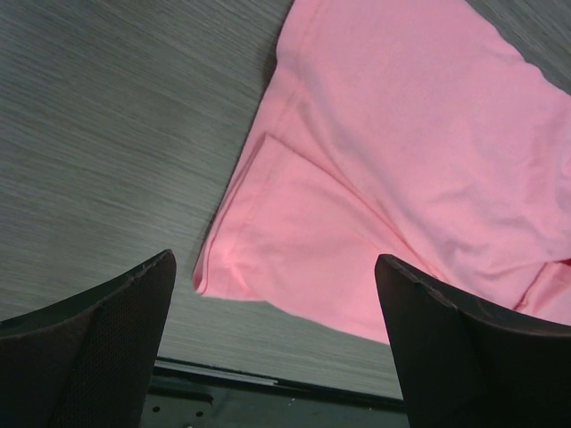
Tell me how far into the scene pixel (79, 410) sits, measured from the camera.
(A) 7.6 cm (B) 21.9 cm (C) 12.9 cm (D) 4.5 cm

A

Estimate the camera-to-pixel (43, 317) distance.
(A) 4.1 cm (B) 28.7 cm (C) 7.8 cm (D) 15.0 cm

C

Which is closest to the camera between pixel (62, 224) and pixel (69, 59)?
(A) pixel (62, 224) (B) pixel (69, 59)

B

